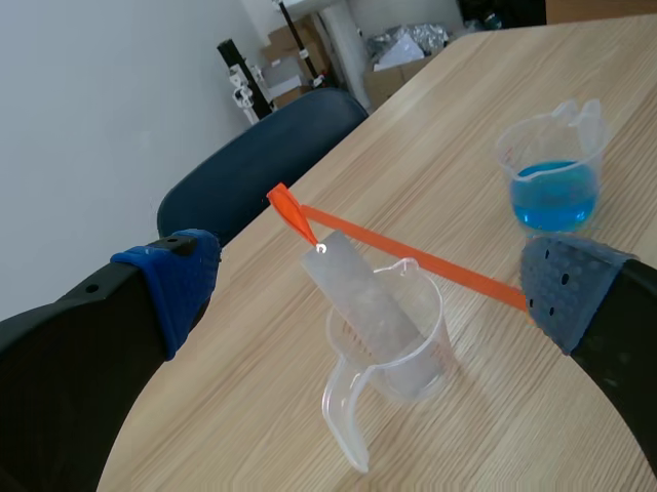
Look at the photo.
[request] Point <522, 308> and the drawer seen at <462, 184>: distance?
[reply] I don't see the drawer anywhere in the frame.
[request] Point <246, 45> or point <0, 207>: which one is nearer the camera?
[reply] point <0, 207>
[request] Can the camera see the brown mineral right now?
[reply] no
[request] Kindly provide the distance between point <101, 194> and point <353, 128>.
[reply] approximately 0.88 m
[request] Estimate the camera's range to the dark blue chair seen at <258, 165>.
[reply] approximately 0.72 m
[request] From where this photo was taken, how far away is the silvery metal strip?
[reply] approximately 0.32 m
